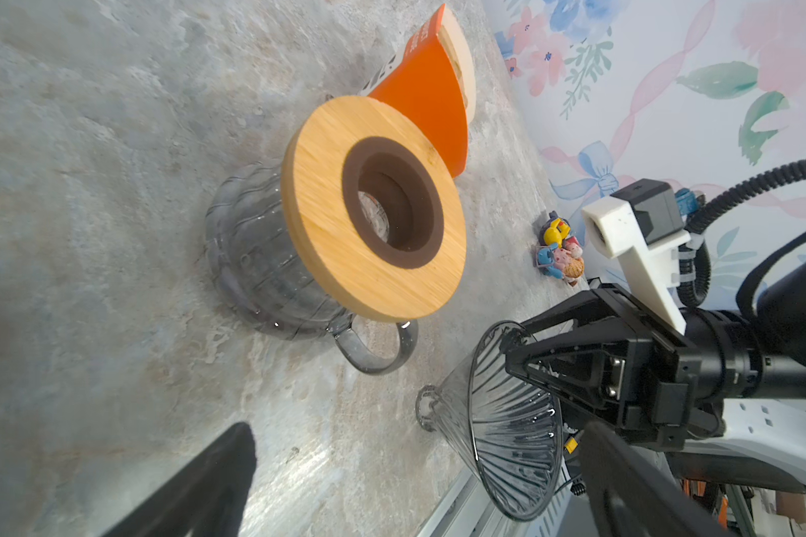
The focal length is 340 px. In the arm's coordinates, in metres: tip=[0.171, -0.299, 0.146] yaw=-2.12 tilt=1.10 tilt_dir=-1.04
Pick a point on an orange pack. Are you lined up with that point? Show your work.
Orange pack: pixel (424, 82)
Spot straight below the gripper: (245, 429)
Gap right in the image ≈ 0.041 m
Gap up in the image ≈ 0.194 m
Image right, in the arm's axes = (cos(yaw), sin(yaw)) = (cos(-2.12), sin(-2.12)) = (-0.522, -0.853)
Image up, in the arm's axes = (-sin(yaw), cos(yaw)) = (0.853, -0.522)
Move = gap right × image right + gap up × image up = 0.041 × (-0.522, -0.853) + 0.194 × (0.853, -0.522) = (0.144, -0.136) m
Target = tip + move = (0.171, -0.299) + (0.144, -0.136) = (0.315, -0.435) m
Distance to move = √(0.144² + (-0.136)²) = 0.198 m
Lined up (within 0.02 m)? 0.198 ≥ 0.02, so no
